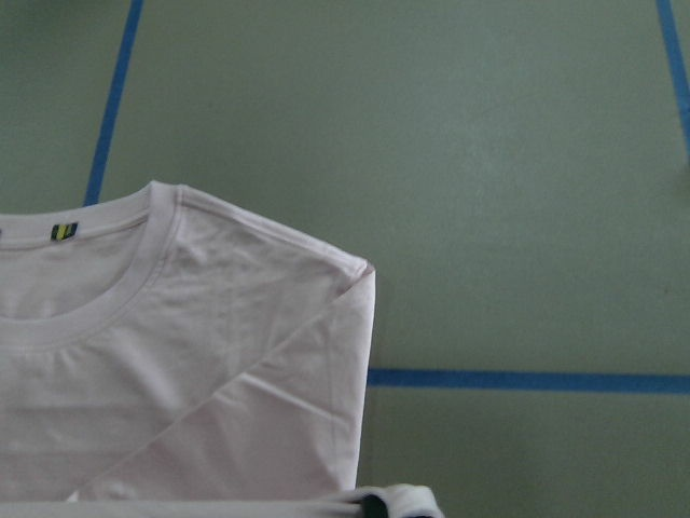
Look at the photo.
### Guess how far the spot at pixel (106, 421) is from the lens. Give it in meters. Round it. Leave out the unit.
0.28

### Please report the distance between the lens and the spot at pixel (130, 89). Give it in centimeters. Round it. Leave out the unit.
37

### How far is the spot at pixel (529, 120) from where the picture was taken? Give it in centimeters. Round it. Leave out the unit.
34

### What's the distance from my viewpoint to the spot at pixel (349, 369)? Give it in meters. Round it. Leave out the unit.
0.28

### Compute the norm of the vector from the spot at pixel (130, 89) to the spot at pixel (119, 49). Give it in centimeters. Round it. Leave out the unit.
4

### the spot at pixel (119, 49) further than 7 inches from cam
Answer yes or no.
yes

